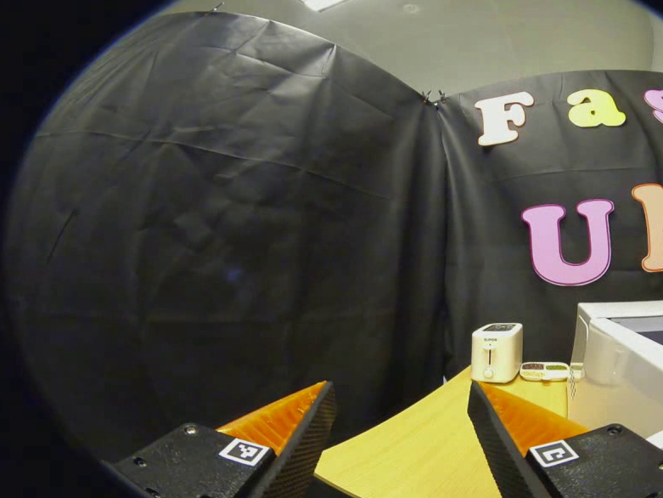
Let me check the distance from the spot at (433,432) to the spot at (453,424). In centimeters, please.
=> About 5.0 cm, straight-line.
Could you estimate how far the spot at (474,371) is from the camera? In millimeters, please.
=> The camera is 573 mm from the spot at (474,371).
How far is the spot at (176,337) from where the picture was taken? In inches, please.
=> Around 14.8 in.
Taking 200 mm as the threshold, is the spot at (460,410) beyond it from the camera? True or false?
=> true
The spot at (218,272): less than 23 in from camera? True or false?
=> true
